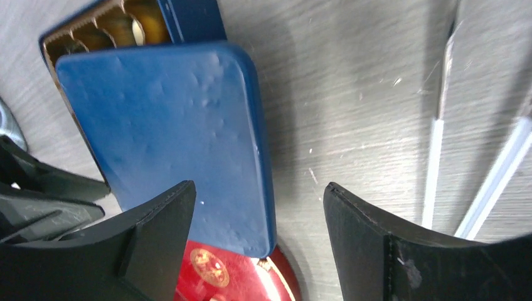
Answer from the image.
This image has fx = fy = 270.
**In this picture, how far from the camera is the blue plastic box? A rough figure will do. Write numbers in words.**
twenty-one centimetres

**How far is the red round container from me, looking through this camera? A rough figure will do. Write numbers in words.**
forty centimetres

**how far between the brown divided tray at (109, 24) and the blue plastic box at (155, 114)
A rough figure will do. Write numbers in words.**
nine centimetres

